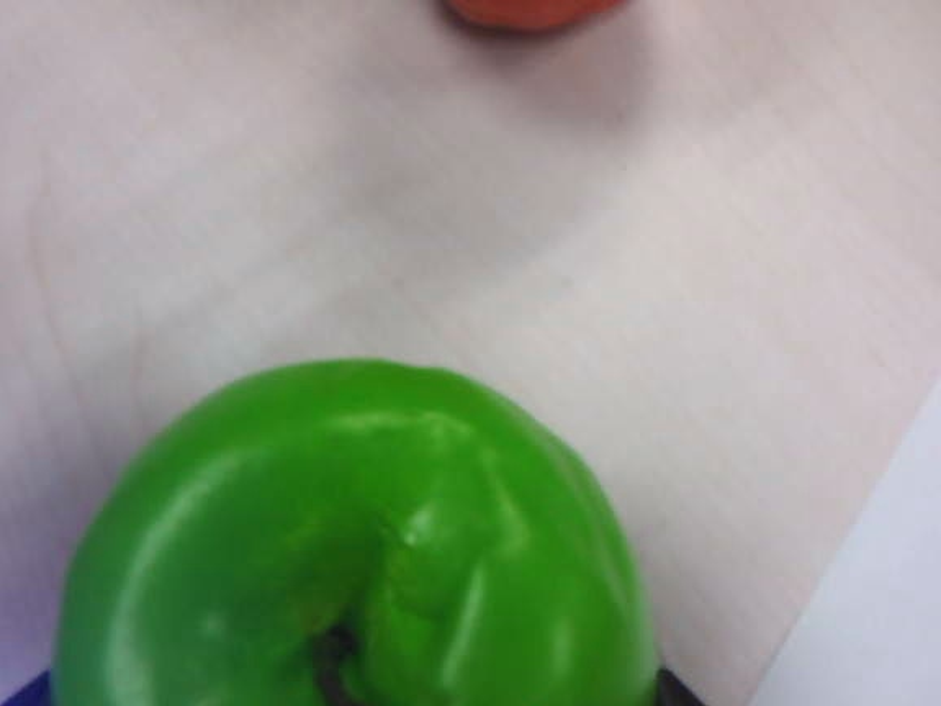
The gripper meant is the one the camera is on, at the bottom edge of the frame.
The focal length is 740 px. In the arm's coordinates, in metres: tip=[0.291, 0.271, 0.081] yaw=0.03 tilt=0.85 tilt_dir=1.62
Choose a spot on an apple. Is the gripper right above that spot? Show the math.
Apple: at (352, 575)
Going straight down, the gripper lands at: (357, 680)
Error right in the image ≈ 0.000 m
Error up in the image ≈ 0.012 m
Image right, in the arm's axes = (cos(yaw), sin(yaw)) = (cos(0.03), sin(0.03)) = (1.000, 0.030)
Image up, in the arm's axes = (-sin(yaw), cos(yaw)) = (-0.030, 1.000)
Move = error right × image right + error up × image up = 0.000 × (1.000, 0.030) + 0.012 × (-0.030, 1.000) = (0.000, 0.012) m
Goal = tip + move = (0.291, 0.271) + (0.000, 0.012) = (0.291, 0.283) m
Length of the move = √(0.000² + 0.012²) = 0.012 m
Lined up (within 0.02 m)? 0.012 < 0.02, so yes
